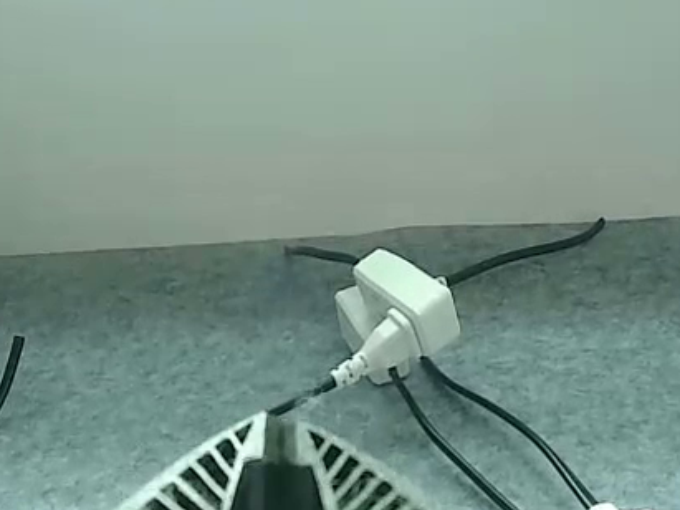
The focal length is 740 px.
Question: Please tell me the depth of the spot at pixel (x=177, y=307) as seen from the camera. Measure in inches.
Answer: 16.5 inches

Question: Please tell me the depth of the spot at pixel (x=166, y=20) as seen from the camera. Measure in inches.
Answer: 16.6 inches

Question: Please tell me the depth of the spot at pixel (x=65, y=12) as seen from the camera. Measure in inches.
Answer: 16.7 inches

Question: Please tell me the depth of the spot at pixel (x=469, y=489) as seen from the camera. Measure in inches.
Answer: 11.0 inches

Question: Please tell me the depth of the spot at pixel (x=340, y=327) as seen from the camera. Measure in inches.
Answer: 15.1 inches

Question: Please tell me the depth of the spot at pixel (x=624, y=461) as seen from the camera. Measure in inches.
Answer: 11.1 inches

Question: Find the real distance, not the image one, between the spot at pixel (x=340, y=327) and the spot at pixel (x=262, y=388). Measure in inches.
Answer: 2.2 inches

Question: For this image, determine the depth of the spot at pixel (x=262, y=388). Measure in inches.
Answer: 13.7 inches

